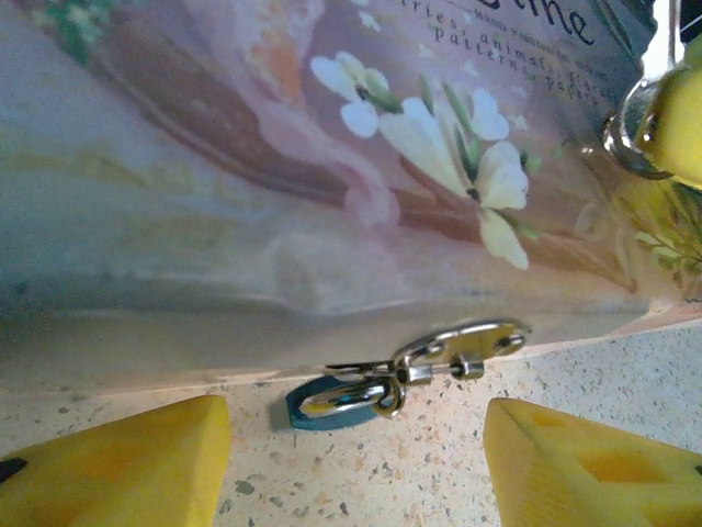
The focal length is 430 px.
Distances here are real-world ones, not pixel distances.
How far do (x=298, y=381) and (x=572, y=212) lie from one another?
0.09 m

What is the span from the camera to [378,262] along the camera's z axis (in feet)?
0.14

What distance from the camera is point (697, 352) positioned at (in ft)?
0.85

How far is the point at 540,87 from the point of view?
7.9 centimetres

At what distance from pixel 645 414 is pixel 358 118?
9.12 inches

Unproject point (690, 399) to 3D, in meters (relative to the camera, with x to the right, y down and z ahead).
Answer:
(0.188, 0.075, 0.234)

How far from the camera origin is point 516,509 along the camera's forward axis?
0.08m

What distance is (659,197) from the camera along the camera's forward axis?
0.09 metres

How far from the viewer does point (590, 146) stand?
0.265ft

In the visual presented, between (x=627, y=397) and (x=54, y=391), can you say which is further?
(x=627, y=397)

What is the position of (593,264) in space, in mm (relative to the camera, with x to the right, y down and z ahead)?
(38, 0, 66)

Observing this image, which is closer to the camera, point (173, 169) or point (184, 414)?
point (173, 169)

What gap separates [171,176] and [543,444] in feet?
0.22

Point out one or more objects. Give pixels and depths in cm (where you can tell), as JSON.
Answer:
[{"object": "not-yet-gripped padlock", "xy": [330, 401]}, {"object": "pink box", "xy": [221, 165], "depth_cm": 3.8}]

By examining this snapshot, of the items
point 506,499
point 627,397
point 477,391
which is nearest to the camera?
point 506,499

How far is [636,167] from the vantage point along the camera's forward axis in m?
0.08

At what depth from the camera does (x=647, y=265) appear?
7.5cm

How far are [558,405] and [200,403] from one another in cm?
15.3
